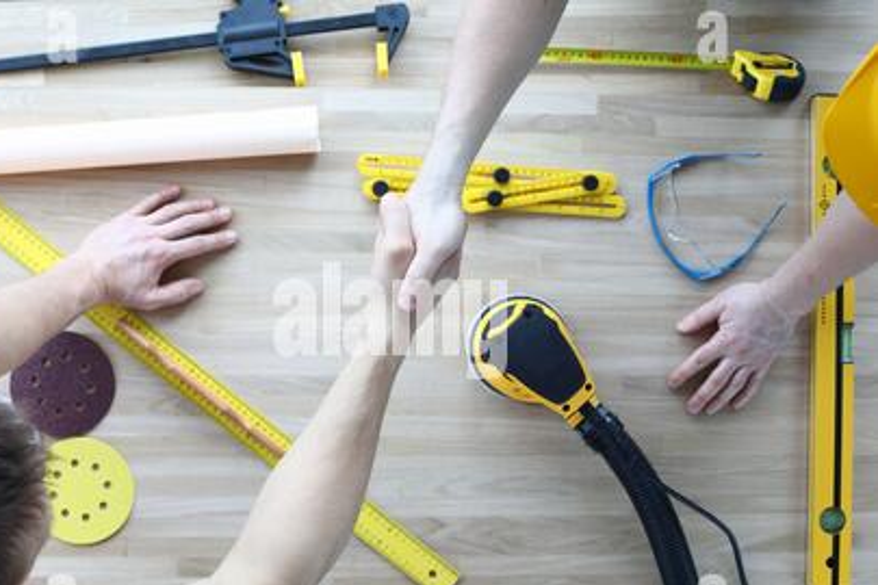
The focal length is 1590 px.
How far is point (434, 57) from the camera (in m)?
1.95
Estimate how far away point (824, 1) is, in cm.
197.9
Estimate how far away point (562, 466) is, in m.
1.91
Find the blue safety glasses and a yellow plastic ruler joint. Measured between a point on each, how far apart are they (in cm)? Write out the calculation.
Blue safety glasses: at (686, 239), depth ≈ 193.3 cm
Yellow plastic ruler joint: at (200, 384), depth ≈ 188.4 cm
Difference in the image plane ≈ 61.0 cm
Depth difference = 193.3 - 188.4 = 4.9 cm
Distance = sqrt(difference in the image plane^2 + depth difference^2) = sqrt(61.0^2 + 4.9^2) = 61.2 cm
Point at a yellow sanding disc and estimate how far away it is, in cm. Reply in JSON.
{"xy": [87, 490], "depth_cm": 188.3}
